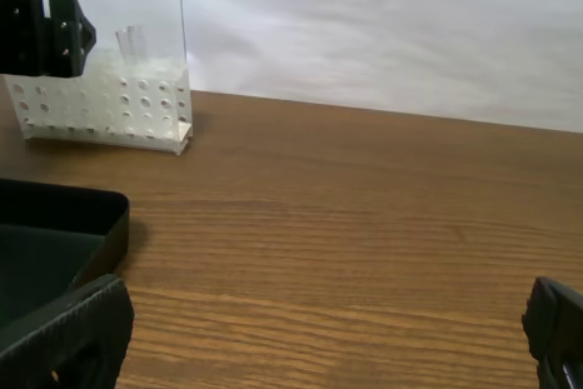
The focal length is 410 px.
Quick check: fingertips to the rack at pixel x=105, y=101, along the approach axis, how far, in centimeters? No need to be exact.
About 34 cm, forward only.
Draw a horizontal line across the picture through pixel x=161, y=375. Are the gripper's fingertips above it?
Yes.
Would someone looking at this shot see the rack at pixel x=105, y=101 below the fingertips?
No.
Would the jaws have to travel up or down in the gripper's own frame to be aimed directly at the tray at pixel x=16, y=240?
Move the gripper down.
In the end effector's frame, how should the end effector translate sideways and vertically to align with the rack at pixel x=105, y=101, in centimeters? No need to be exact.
You'd move 24 cm left and 6 cm down.
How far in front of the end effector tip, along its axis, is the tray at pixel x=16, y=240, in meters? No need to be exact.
The tray at pixel x=16, y=240 is 0.19 m ahead.
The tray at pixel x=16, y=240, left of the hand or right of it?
left
